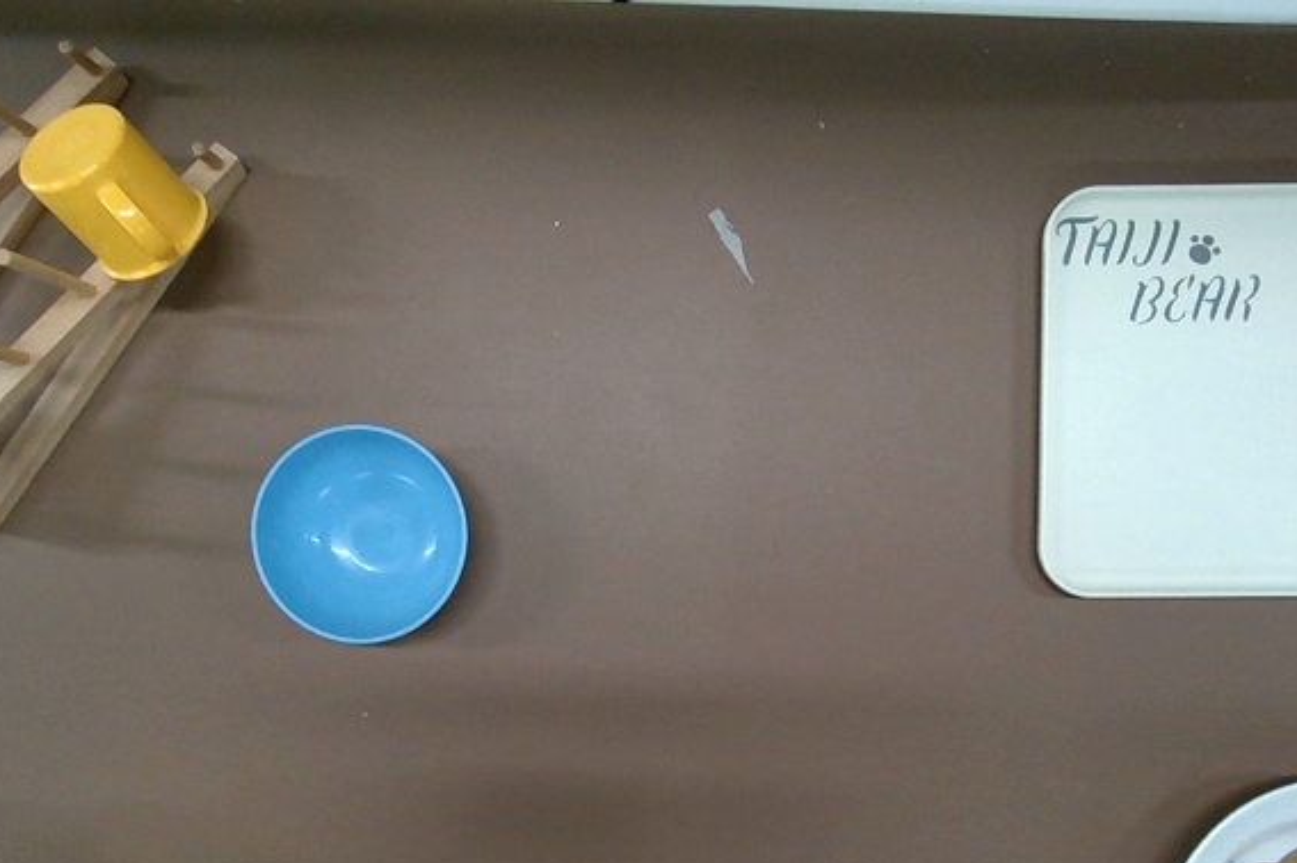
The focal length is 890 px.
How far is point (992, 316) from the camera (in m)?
0.575
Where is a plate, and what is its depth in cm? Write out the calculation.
Location: (1186, 295)
Edge pixels: (1187, 188), (1187, 594)
Apparent size = 594 - 188 = 406 px
Actual size ≈ 26.3 cm
Distance from the camera = focal length × actual size / apparent size = 890 × 26.3 / 406 = 57.7 cm
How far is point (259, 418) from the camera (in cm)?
59.3
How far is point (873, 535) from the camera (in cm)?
58.3
